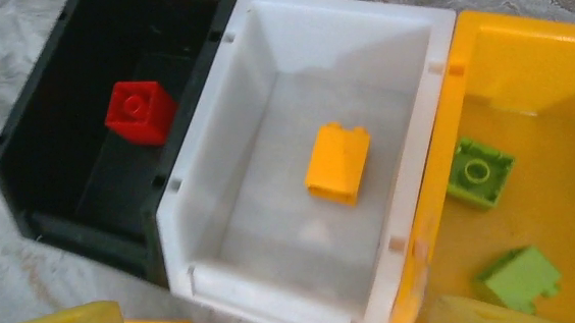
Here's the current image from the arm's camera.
The black bin near (x=66, y=126) is the target; the vertical direction the white bin near (x=280, y=228) needs to travel in the image is up.
As viewed by the camera, the gripper fingers sit, relative to the orange-yellow bin near (x=545, y=208), on the left.
The orange-yellow bin near (x=545, y=208), as compared with the white bin near (x=280, y=228), is found further to the right in the image.
Moving the orange-yellow bin near (x=545, y=208) over to the red lego near (x=141, y=112) requires a horizontal shift in the frame to the left.
The black bin near (x=66, y=126), compared to the orange lego near (x=337, y=163), appears on the left side in the image.
